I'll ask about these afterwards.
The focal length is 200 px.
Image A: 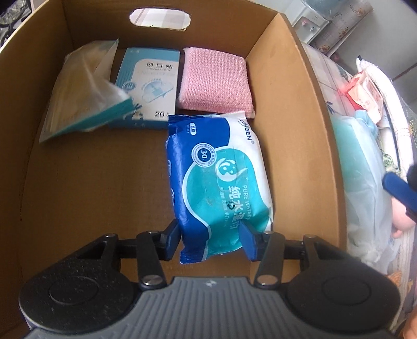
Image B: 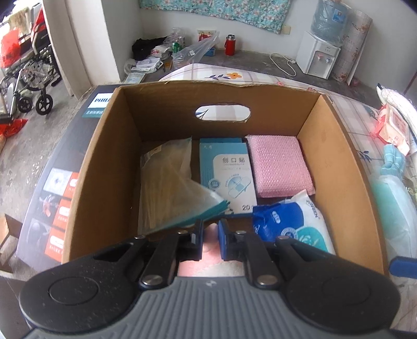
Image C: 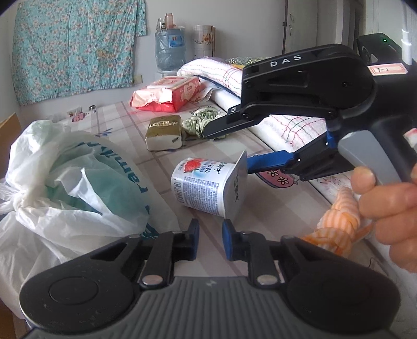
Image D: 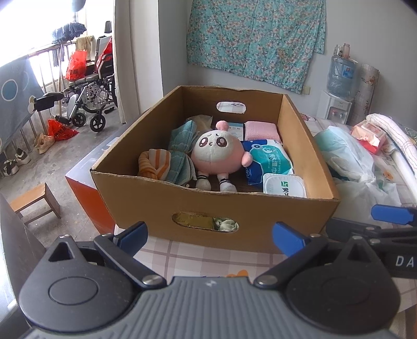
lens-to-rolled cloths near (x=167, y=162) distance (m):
0.304
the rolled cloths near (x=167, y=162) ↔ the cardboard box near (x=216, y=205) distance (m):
0.141
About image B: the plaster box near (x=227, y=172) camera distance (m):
0.269
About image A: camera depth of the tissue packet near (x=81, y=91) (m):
0.149
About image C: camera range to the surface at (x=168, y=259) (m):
0.073
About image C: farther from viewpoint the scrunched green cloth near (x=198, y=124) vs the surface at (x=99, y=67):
surface at (x=99, y=67)
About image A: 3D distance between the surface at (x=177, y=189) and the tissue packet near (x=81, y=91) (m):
0.142
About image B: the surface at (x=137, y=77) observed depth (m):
1.167
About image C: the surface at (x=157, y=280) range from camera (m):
0.060
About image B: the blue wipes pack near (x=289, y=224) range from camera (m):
0.208
